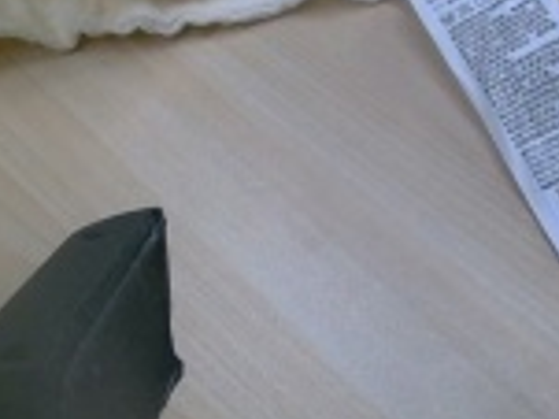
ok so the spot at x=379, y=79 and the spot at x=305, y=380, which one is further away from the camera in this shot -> the spot at x=379, y=79
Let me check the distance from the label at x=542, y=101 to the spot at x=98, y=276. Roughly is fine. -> 12 cm
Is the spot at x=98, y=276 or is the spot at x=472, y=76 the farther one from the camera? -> the spot at x=472, y=76
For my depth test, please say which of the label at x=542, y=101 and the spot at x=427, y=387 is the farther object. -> the label at x=542, y=101
